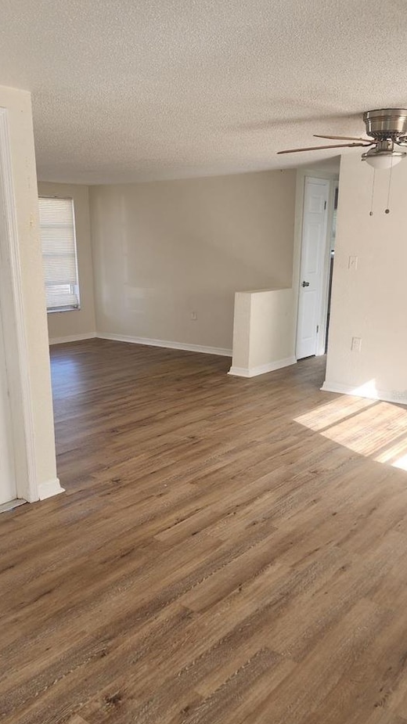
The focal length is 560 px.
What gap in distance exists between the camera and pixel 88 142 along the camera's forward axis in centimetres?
452

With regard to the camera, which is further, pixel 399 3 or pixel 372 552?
pixel 372 552

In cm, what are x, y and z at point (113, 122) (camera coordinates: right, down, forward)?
(-59, -155, 373)

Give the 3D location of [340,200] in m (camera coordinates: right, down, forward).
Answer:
(1.25, -1.47, 5.30)

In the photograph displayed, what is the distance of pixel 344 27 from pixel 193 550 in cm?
230

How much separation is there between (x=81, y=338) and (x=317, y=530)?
21.0 ft

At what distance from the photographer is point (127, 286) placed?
8.39 metres

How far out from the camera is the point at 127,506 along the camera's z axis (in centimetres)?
323

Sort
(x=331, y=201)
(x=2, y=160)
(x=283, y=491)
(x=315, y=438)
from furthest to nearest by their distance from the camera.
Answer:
(x=331, y=201) > (x=315, y=438) > (x=283, y=491) > (x=2, y=160)

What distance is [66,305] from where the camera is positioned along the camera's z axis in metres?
8.51

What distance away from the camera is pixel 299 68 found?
2.61 metres

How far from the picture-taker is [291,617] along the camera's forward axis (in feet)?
7.40

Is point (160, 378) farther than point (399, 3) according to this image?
Yes

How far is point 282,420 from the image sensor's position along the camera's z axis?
4744 millimetres

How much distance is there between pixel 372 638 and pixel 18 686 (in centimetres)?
133

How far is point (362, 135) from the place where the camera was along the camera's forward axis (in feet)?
14.0

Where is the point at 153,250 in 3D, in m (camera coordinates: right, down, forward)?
(-0.70, -1.54, 7.96)

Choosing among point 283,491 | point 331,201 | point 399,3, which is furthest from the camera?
point 331,201

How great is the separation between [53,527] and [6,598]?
62 cm

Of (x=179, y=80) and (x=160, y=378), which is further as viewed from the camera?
(x=160, y=378)

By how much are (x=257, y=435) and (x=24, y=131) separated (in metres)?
2.64

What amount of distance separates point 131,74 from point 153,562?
2272 mm

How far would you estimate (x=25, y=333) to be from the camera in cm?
309
